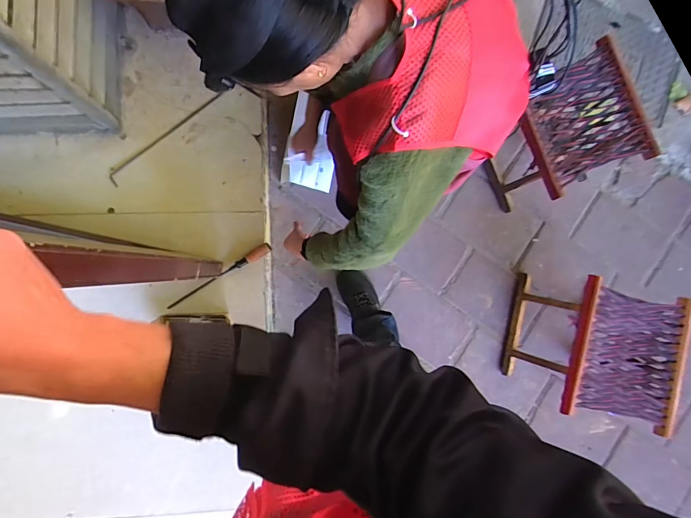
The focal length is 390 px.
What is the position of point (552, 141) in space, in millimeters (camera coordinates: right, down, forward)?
(573, -325, 1092)

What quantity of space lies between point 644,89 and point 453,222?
3.316 feet

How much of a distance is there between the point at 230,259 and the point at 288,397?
3.005 feet

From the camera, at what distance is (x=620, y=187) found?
62.09 inches

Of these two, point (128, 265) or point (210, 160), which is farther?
point (210, 160)

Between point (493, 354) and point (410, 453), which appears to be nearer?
point (410, 453)

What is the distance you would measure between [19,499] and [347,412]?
4.359 feet

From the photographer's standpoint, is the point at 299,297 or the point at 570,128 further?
the point at 299,297

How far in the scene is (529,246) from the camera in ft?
4.829

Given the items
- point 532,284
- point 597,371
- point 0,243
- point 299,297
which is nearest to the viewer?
point 0,243

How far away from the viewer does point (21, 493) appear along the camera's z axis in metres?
1.070

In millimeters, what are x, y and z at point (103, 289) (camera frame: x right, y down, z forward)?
(-653, 81, 1061)

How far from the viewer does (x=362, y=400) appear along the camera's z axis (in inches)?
9.97

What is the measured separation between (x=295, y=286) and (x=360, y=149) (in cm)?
74.6

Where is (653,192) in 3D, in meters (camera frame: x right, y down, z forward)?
(1.256, -0.273, 1.605)

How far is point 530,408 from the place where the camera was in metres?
1.379

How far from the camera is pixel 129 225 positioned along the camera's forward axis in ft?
3.613

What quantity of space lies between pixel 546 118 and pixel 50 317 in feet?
3.933

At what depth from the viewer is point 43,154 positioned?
110.4 cm

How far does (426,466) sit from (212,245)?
101.7 centimetres

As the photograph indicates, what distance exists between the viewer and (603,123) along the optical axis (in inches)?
43.36

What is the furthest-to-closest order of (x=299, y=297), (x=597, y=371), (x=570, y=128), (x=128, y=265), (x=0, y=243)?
(x=299, y=297), (x=570, y=128), (x=597, y=371), (x=128, y=265), (x=0, y=243)

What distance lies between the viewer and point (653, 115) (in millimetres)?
1560
